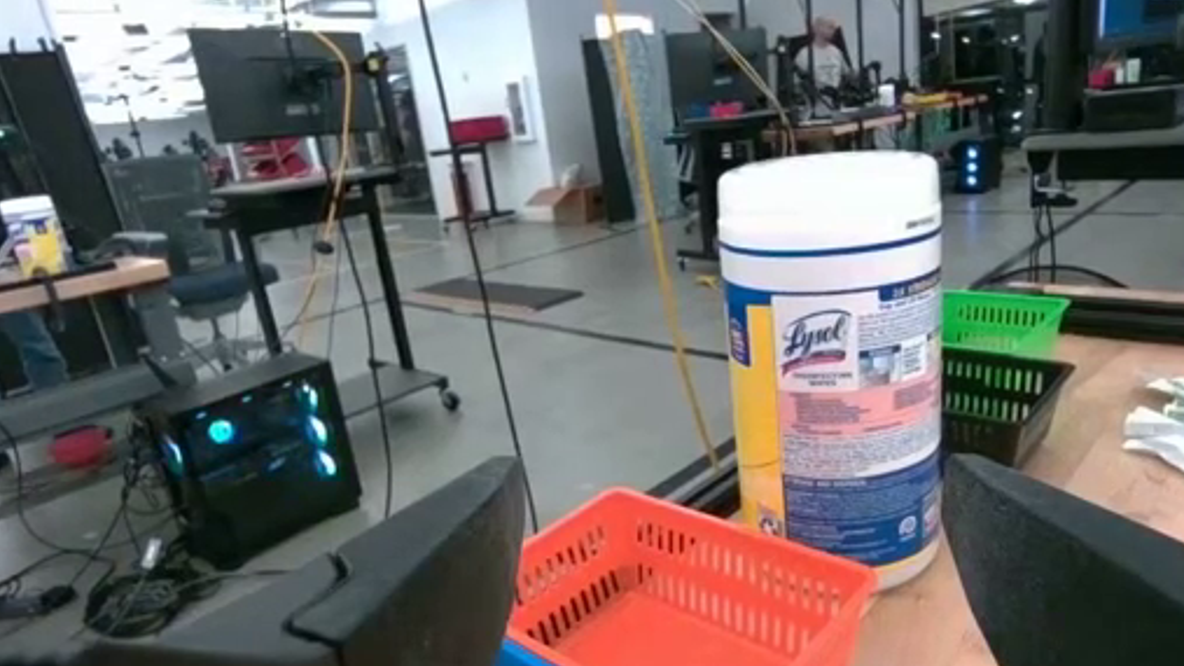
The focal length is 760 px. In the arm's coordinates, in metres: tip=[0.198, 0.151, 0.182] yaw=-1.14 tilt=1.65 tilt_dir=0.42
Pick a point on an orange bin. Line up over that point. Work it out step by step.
Orange bin: at (690, 608)
Spot straight below the gripper: below the picture
Gap right in the picture ≈ -0.019 m
Gap up in the picture ≈ 0.230 m
Picture right, in the arm's axes = (cos(yaw), sin(yaw)) = (cos(-1.14), sin(-1.14)) = (0.418, -0.909)
Picture up, in the arm's axes = (-sin(yaw), cos(yaw)) = (0.909, 0.418)
Move = gap right × picture right + gap up × picture up = -0.019 × (0.418, -0.909) + 0.230 × (0.909, 0.418) = (0.201, 0.113) m
Goal = tip + move = (0.198, 0.151) + (0.201, 0.113) = (0.399, 0.264) m
Length of the move = √(0.201² + 0.113²) = 0.231 m
Lined up already (within 0.02 m)? 0.231 ≥ 0.02, so no
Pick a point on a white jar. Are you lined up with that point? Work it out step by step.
White jar: at (827, 354)
Spot straight below the gripper: below the picture
Gap right in the picture ≈ 0.057 m
Gap up in the picture ≈ 0.224 m
Picture right, in the arm's axes = (cos(yaw), sin(yaw)) = (cos(-1.14), sin(-1.14)) = (0.418, -0.909)
Picture up, in the arm's axes = (-sin(yaw), cos(yaw)) = (0.909, 0.418)
Move = gap right × picture right + gap up × picture up = 0.057 × (0.418, -0.909) + 0.224 × (0.909, 0.418) = (0.227, 0.042) m
Goal = tip + move = (0.198, 0.151) + (0.227, 0.042) = (0.425, 0.193) m
Length of the move = √(0.227² + 0.042²) = 0.231 m
Lined up (within 0.02 m)? 0.231 ≥ 0.02, so no
